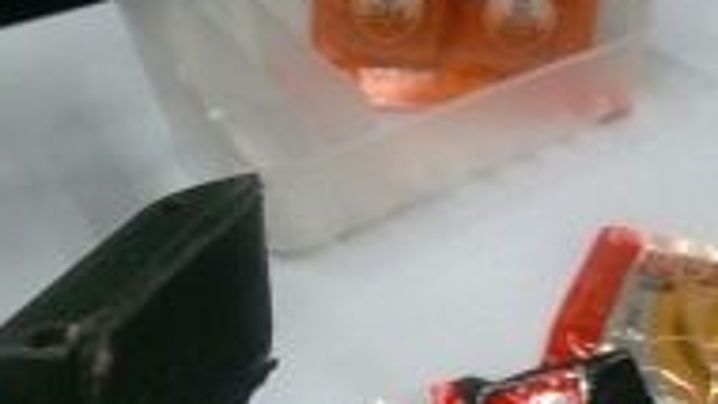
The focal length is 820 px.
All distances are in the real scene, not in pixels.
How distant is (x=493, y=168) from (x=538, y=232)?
0.156ft

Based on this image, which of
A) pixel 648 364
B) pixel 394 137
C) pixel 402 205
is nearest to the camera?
pixel 648 364

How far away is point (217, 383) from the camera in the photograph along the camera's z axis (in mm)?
87

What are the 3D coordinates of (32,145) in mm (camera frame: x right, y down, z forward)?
(-163, -29, 457)

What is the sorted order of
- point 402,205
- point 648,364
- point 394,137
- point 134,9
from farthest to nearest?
point 134,9, point 402,205, point 394,137, point 648,364

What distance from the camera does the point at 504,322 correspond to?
31.5cm

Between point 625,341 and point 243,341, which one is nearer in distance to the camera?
point 243,341

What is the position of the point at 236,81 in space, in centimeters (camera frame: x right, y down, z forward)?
(-5.8, -6.0, 42.4)

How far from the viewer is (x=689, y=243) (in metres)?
0.328

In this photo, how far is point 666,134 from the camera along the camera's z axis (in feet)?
1.312

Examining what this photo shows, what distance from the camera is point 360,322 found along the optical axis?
1.069ft

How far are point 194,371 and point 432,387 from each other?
0.211 meters

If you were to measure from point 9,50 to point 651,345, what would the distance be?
43.7cm

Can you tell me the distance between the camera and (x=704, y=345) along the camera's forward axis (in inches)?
10.67

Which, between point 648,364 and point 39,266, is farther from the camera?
point 39,266

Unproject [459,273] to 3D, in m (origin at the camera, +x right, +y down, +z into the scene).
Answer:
(0.042, 0.030, 0.340)

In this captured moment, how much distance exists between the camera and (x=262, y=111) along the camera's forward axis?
0.412 m

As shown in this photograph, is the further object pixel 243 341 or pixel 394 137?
pixel 394 137

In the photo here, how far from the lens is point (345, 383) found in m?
0.303

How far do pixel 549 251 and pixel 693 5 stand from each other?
262mm

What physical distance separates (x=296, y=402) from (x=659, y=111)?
0.244 metres

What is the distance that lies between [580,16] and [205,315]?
367mm

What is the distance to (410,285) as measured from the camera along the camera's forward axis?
0.338 metres
